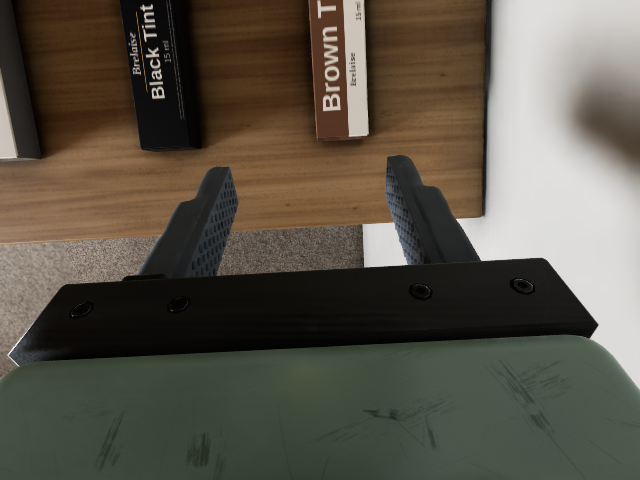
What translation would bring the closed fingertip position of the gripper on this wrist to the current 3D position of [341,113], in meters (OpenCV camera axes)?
(0.019, -0.056, 0.070)

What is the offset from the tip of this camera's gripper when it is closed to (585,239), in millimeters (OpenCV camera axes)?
(128, 27, 1)

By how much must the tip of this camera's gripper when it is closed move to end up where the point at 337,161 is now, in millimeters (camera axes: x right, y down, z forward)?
(18, -31, 97)

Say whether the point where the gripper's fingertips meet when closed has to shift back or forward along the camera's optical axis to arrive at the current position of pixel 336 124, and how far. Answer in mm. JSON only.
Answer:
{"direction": "forward", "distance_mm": 71}

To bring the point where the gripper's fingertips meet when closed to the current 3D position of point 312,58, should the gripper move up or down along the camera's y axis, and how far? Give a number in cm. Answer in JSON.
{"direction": "up", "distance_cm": 9.0}

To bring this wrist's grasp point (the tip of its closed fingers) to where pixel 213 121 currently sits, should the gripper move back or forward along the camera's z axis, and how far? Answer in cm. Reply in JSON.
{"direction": "forward", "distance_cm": 9.3}

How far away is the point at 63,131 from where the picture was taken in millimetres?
257

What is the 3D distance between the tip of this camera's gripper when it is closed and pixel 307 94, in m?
0.117

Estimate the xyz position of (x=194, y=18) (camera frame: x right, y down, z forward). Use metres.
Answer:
(-0.087, -0.154, 0.242)

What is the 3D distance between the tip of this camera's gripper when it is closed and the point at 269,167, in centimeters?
10.7

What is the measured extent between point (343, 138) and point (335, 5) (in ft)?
0.265

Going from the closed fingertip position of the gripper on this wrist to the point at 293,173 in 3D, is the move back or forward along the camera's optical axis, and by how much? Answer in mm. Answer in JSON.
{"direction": "forward", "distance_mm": 99}

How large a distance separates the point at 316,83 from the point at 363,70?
1.24 inches

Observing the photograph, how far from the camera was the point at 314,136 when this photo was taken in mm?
255

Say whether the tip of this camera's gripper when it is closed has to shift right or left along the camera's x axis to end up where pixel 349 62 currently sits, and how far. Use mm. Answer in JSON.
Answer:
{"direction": "right", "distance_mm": 24}

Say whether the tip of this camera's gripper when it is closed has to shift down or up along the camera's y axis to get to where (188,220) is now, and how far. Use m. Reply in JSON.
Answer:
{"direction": "down", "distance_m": 0.021}

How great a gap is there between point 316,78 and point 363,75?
0.100 feet

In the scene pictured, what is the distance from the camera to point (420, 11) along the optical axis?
0.240 m

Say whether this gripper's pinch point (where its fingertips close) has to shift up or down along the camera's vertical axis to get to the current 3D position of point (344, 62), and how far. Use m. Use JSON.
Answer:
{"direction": "up", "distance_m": 0.087}

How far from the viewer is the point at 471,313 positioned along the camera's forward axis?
67 millimetres
